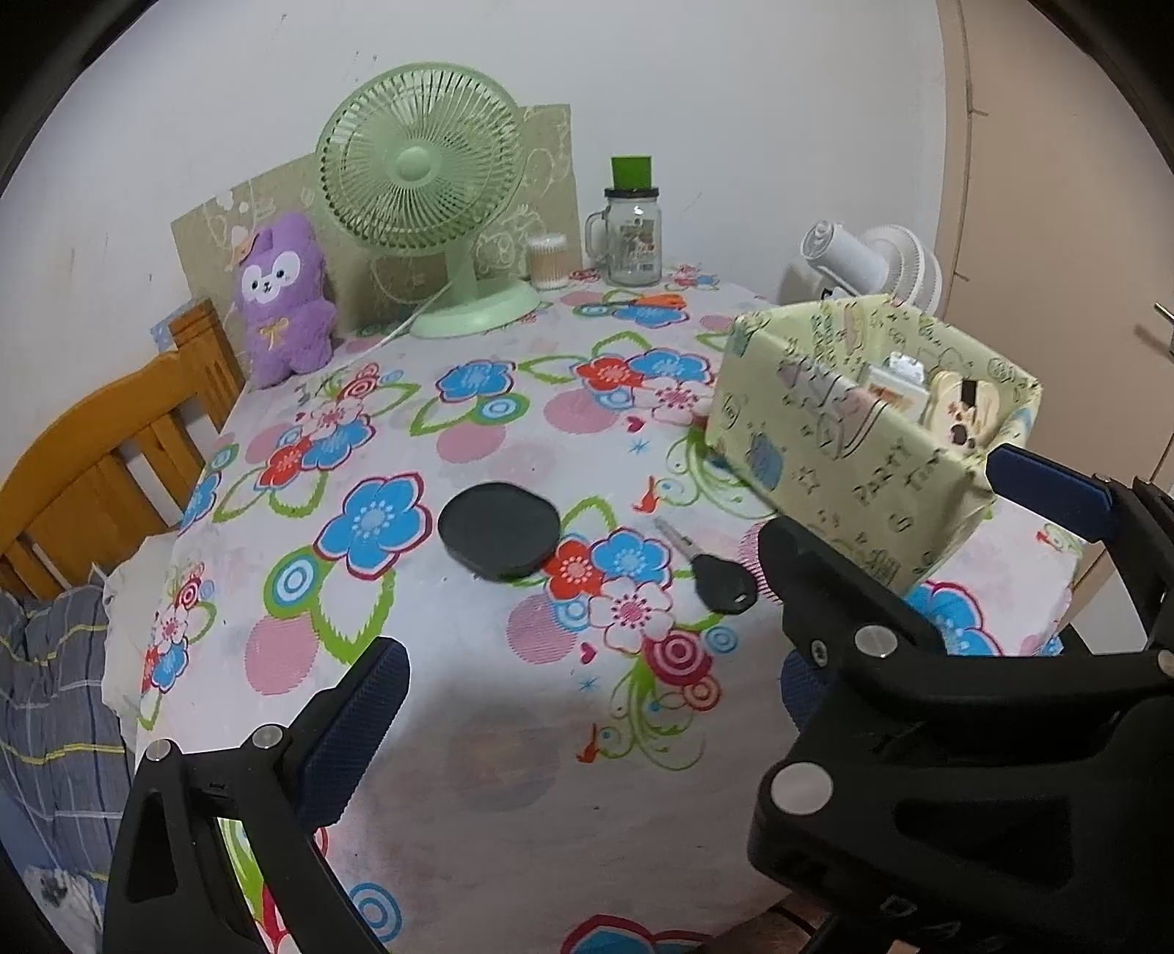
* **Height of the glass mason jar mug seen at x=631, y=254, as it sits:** 132 mm
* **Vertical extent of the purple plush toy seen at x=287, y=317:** 183 mm
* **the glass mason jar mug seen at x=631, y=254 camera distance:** 520 mm
